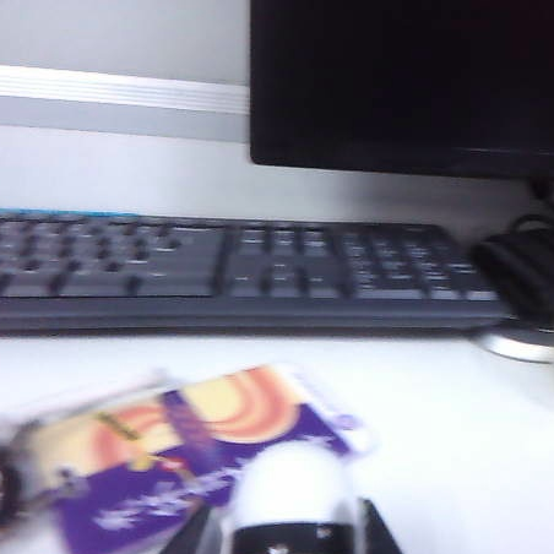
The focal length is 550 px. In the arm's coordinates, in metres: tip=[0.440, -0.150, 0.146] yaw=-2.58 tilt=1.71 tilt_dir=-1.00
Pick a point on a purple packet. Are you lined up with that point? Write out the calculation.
Purple packet: pixel (188, 460)
Spot straight below the gripper: (289, 518)
Error right in the image ≈ -0.040 m
Error up in the image ≈ 0.085 m
Image right, in the arm's axes = (cos(yaw), sin(yaw)) = (cos(-2.58), sin(-2.58)) = (-0.846, -0.533)
Image up, in the arm's axes = (-sin(yaw), cos(yaw)) = (0.533, -0.846)
Move = error right × image right + error up × image up = -0.040 × (-0.846, -0.533) + 0.085 × (0.533, -0.846) = (0.079, -0.051) m
Target = tip + move = (0.440, -0.150) + (0.079, -0.051) = (0.519, -0.201) m
Length of the move = √(0.079² + (-0.051)²) = 0.094 m
Lined up (within 0.02 m)? 0.094 ≥ 0.02, so no
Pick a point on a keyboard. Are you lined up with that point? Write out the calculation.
Keyboard: pixel (188, 258)
Spot straight below the gripper: (289, 518)
Error right in the image ≈ -0.075 m
Error up in the image ≈ 0.217 m
Image right, in the arm's axes = (cos(yaw), sin(yaw)) = (cos(-2.58), sin(-2.58)) = (-0.846, -0.533)
Image up, in the arm's axes = (-sin(yaw), cos(yaw)) = (0.533, -0.846)
Move = error right × image right + error up × image up = -0.075 × (-0.846, -0.533) + 0.217 × (0.533, -0.846) = (0.179, -0.144) m
Target = tip + move = (0.440, -0.150) + (0.179, -0.144) = (0.619, -0.294) m
Length of the move = √(0.179² + (-0.144)²) = 0.230 m
Lined up (within 0.02 m)? 0.230 ≥ 0.02, so no
